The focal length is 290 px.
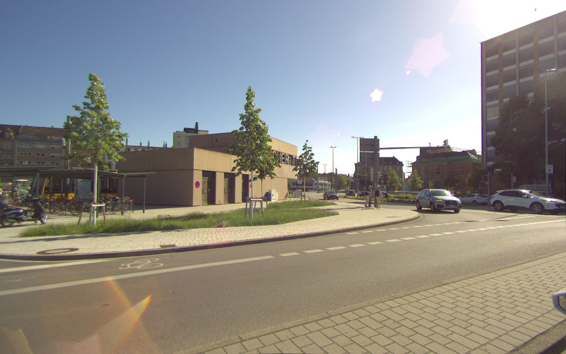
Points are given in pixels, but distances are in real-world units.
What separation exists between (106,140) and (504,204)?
2619 centimetres

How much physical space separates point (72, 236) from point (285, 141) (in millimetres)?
32134

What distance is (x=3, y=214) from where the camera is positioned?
11589 millimetres

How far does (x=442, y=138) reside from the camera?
28.8 metres

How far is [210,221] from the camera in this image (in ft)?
39.2

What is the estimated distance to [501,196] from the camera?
22.2 meters

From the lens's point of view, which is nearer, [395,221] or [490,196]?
[395,221]

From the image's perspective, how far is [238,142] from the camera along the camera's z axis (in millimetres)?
13643

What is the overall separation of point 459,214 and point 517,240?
8716mm

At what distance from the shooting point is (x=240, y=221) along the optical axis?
11.9 meters

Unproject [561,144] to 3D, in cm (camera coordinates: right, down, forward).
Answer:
(3687, -443, 3870)

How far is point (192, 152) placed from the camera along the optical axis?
76.2ft

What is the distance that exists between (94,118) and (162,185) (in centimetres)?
1339

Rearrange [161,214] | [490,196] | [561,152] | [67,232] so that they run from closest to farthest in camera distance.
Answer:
[67,232], [161,214], [490,196], [561,152]

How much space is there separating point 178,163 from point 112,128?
41.2 ft

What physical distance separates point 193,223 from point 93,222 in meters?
4.35

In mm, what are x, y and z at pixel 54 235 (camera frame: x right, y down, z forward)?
(-7200, 1696, 9052)

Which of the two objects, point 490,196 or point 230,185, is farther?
point 230,185

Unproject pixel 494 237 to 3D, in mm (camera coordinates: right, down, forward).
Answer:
(6114, 1618, 8464)

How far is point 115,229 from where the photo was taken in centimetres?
1046

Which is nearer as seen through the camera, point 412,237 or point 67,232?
point 412,237

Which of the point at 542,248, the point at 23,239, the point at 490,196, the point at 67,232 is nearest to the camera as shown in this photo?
the point at 542,248

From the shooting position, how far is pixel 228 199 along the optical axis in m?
28.0
